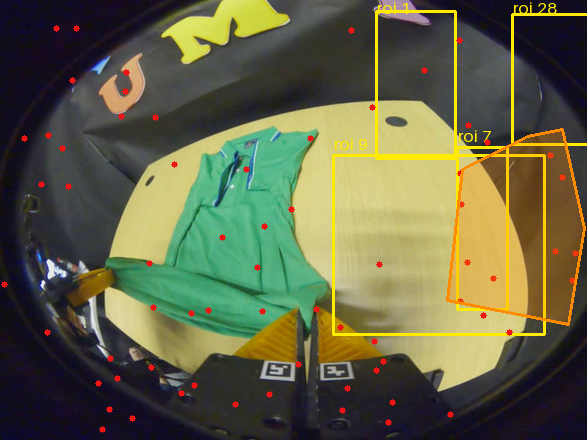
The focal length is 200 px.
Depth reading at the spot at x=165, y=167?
~0.618 meters
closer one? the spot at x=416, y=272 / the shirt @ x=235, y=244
The spot at x=416, y=272
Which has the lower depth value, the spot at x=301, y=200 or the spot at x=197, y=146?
The spot at x=301, y=200
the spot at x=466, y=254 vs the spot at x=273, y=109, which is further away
The spot at x=273, y=109
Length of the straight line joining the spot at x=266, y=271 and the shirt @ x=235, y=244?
~0.080 meters
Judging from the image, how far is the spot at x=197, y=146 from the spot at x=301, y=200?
~0.525 meters
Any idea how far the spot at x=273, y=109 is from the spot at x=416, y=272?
~0.631 meters
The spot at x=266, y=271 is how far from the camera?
~0.275 meters
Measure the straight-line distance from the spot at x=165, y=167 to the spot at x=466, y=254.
~0.903 meters
